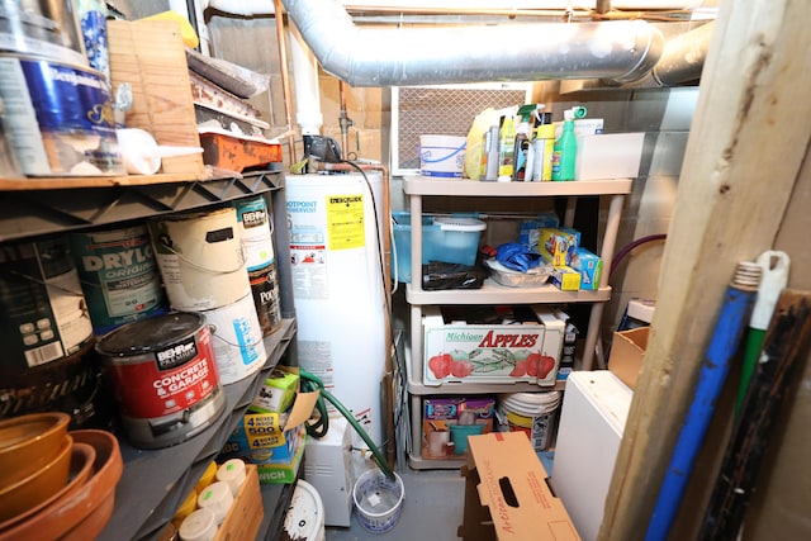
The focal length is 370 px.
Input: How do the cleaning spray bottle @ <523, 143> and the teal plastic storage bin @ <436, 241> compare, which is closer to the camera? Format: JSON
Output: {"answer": "cleaning spray bottle"}
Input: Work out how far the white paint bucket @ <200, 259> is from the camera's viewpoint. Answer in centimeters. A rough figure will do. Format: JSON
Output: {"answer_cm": 71}
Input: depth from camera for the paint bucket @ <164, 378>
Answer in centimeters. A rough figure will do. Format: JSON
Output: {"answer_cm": 60}
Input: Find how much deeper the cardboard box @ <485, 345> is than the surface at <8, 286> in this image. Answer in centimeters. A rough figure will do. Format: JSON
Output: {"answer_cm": 75}
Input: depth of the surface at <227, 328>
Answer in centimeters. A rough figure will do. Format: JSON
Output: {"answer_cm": 76}
